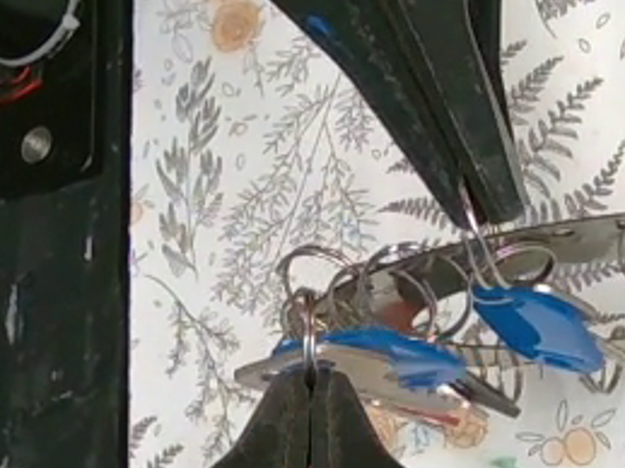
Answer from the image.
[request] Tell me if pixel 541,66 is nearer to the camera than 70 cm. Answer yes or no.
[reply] yes
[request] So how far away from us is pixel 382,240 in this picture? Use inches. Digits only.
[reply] 15.5
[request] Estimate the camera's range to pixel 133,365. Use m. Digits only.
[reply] 0.432
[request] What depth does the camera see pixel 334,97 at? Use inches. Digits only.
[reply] 16.8
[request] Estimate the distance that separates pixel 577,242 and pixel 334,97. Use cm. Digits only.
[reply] 26.5
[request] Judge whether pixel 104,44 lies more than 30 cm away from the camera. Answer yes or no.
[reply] yes
